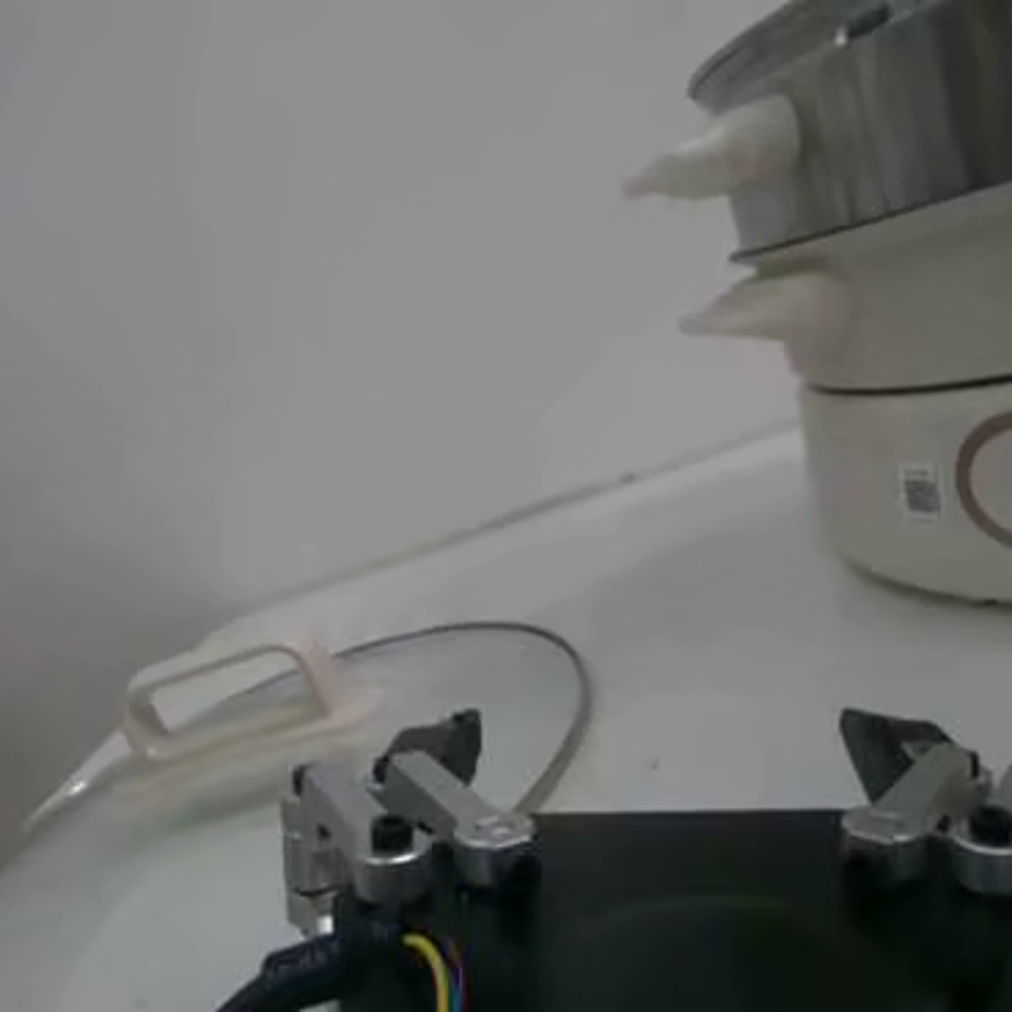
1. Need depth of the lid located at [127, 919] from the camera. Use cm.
33.1
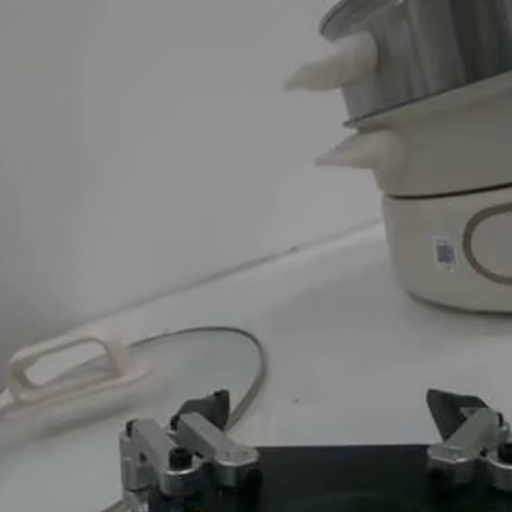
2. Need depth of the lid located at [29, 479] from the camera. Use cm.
33.1
